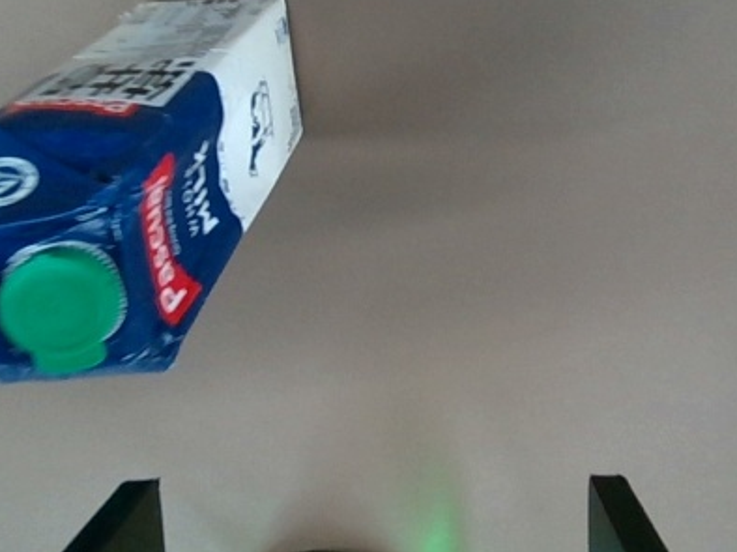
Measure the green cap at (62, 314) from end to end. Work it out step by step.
True size ≈ 3.8 cm
Opposite edges: (46, 248), (77, 372)
Apparent size = sqrt((77 - 46)^2 + (372 - 248)^2) = 128 px
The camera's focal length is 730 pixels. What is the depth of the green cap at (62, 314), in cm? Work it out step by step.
Depth = focal length * true size / apparent size = 730 * 3.8 / 128 = 21.7 cm
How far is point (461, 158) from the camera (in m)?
0.399
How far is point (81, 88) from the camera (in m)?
0.244
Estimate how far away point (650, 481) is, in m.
0.526
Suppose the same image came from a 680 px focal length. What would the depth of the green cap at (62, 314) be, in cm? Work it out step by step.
Depth = focal length * true size / apparent size = 680 * 3.8 / 128 = 20.2 cm
